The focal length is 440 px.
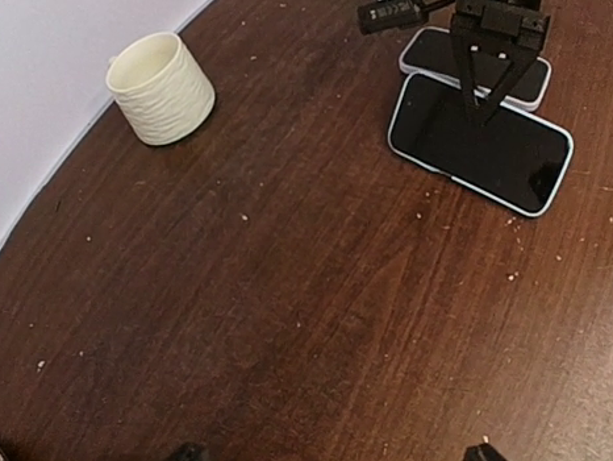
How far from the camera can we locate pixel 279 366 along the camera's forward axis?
0.32m

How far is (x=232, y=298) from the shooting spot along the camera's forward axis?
35.7 centimetres

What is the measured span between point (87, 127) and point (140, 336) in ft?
1.05

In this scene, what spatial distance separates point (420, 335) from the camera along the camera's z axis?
0.31 m

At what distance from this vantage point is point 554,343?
0.913ft

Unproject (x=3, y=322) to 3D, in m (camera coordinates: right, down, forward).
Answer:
(-0.339, 0.099, 0.409)

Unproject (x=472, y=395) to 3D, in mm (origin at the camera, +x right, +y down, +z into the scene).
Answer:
(114, 114, 277)

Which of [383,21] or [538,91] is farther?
[538,91]

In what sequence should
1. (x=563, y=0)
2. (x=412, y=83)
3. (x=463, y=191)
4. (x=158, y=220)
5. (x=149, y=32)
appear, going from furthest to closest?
(x=149, y=32)
(x=563, y=0)
(x=158, y=220)
(x=412, y=83)
(x=463, y=191)

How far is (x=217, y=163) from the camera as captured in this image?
432 millimetres

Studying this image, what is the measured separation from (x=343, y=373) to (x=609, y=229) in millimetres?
246

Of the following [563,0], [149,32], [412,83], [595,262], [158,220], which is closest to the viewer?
[595,262]

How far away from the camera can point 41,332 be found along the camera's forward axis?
1.274 ft

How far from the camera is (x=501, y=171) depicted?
0.34 m

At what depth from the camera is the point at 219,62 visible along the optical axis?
517 mm

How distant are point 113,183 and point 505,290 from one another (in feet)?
1.33

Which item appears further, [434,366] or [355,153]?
[355,153]

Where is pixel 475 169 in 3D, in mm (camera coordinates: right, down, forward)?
(141, -52, 349)

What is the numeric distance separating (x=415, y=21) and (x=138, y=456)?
0.40 metres

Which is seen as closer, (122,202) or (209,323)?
(209,323)

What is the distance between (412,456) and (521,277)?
155mm

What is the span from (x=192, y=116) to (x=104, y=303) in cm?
20.9

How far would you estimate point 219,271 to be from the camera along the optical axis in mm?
372
